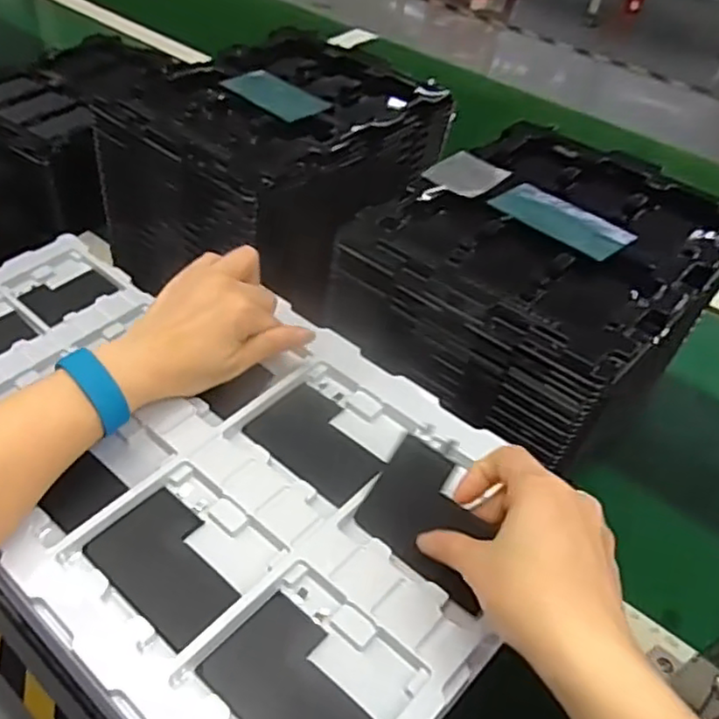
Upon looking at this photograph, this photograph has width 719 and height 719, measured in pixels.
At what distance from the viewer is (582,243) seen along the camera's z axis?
0.513 metres

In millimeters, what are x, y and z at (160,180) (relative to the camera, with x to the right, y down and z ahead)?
(-185, -156, 598)

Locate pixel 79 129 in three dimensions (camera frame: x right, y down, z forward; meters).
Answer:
(-0.310, -0.243, 0.714)

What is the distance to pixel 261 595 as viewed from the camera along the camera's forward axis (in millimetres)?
339

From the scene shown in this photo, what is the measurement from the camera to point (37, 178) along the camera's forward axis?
0.701m

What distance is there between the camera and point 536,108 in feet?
3.798

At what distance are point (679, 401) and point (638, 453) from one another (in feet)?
0.221

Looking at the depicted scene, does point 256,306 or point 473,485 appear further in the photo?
point 256,306

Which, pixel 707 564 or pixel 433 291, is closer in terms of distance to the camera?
pixel 433 291

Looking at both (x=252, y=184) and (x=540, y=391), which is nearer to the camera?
(x=540, y=391)

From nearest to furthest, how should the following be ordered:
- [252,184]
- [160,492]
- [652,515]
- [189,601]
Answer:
[189,601]
[160,492]
[252,184]
[652,515]

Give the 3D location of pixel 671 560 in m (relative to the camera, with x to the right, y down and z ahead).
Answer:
(0.255, 0.174, 0.566)

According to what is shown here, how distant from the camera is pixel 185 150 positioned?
1.792ft

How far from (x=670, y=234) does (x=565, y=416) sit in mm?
186

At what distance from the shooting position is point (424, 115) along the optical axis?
0.661 metres

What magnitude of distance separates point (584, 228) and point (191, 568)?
15.02 inches

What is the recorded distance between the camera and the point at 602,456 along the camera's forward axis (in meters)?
0.649

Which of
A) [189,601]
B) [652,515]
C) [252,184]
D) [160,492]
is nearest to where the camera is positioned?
[189,601]

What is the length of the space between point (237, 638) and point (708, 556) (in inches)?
16.77

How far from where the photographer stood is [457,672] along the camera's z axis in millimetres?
321

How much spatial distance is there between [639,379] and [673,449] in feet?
0.246

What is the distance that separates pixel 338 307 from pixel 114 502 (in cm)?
23.7

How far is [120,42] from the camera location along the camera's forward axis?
882 mm
